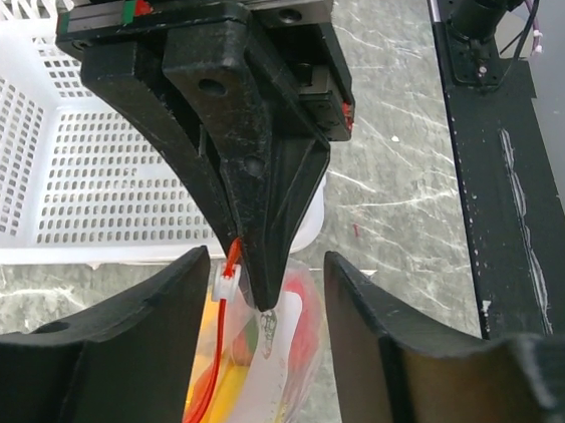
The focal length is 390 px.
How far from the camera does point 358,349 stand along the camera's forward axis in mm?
86

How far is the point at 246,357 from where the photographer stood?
0.600ft

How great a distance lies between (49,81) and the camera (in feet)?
1.509

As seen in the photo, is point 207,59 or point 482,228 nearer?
point 207,59

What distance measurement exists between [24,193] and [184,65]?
43.3 cm

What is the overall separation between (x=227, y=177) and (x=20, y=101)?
429mm

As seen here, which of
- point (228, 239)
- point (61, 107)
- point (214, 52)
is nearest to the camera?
point (214, 52)

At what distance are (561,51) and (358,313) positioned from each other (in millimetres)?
672

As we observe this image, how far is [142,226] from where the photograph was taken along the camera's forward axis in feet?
1.442

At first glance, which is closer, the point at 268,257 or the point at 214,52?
the point at 214,52

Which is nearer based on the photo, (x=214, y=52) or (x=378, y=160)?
(x=214, y=52)

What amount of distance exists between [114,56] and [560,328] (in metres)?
0.488

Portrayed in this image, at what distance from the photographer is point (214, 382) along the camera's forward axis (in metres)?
0.171

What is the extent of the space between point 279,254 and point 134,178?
0.344m

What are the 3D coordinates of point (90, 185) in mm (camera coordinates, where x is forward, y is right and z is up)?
(458, -225, 30)

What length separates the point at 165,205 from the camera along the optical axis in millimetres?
451

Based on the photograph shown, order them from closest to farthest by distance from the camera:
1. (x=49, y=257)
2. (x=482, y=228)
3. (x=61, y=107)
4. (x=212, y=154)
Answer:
(x=212, y=154), (x=49, y=257), (x=482, y=228), (x=61, y=107)

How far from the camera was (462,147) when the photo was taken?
496 mm

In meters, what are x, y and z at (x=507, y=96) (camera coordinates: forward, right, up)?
(0.529, 0.305, 0.156)

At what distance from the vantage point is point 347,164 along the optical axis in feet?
1.582

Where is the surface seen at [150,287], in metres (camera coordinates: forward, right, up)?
(0.103, -0.035, -0.020)

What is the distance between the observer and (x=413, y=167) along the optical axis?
0.485 metres

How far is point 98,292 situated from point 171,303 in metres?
0.356
